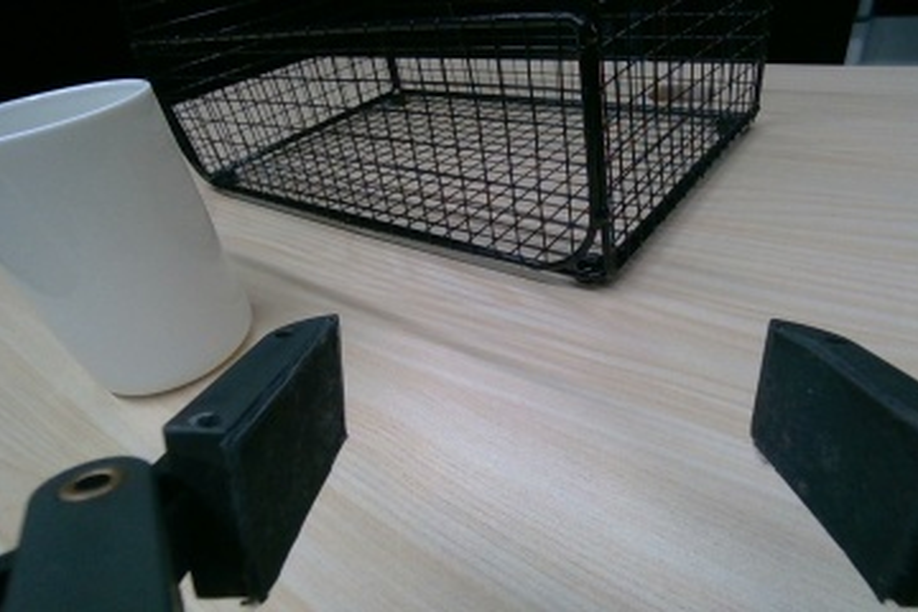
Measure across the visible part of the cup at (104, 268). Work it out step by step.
True span: about 12.0 cm
Edges: (25, 96), (161, 390)
Span in pixels = sqrt((161 - 25)^2 + (390 - 96)^2) = 324 px
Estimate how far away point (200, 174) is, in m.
0.420
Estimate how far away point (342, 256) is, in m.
0.286
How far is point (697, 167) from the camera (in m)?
0.285
